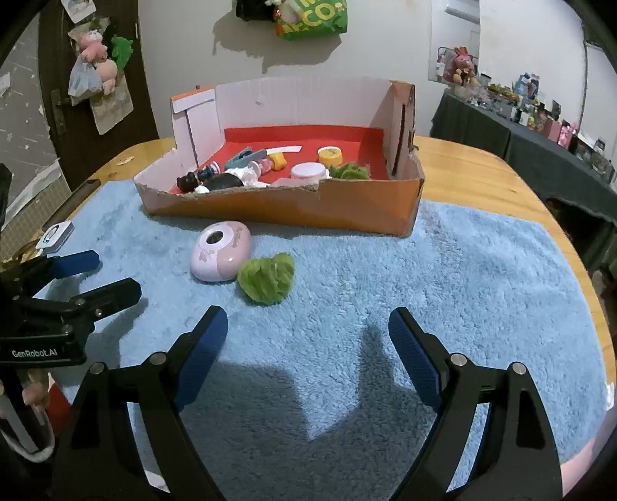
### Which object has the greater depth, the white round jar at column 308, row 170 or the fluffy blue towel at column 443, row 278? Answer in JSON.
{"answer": "white round jar"}

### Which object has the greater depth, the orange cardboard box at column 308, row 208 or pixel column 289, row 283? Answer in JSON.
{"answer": "orange cardboard box at column 308, row 208"}

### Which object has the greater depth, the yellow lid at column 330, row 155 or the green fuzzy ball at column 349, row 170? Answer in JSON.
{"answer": "yellow lid"}

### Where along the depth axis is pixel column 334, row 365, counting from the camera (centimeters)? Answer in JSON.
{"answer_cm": 11.8}

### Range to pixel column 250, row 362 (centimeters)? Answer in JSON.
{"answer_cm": 12.1}

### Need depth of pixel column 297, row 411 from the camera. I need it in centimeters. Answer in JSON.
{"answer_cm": 10.0}

